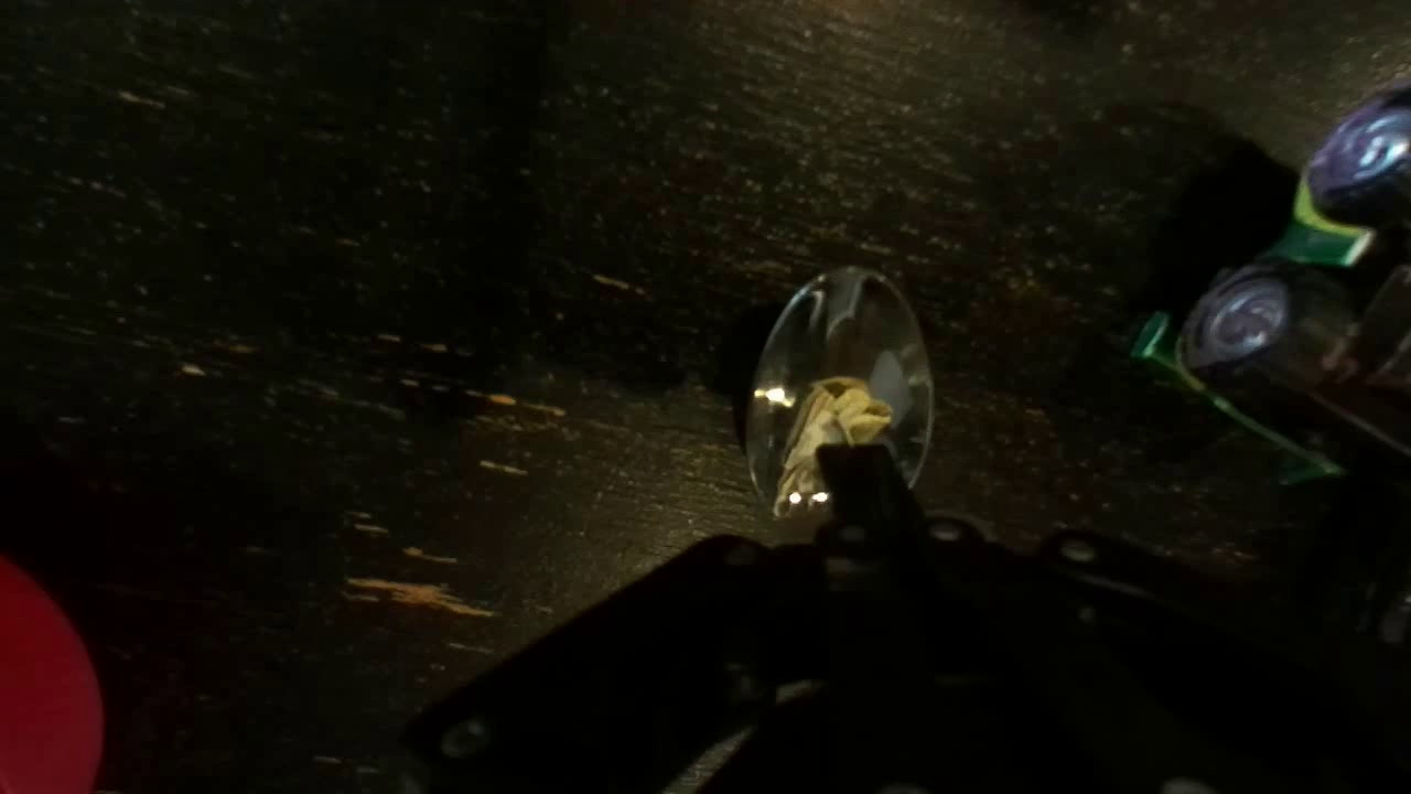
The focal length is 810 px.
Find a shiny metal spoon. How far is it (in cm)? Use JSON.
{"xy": [844, 387], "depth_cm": 16.7}
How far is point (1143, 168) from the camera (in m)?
0.19
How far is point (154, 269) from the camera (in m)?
0.17
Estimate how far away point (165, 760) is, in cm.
19.0
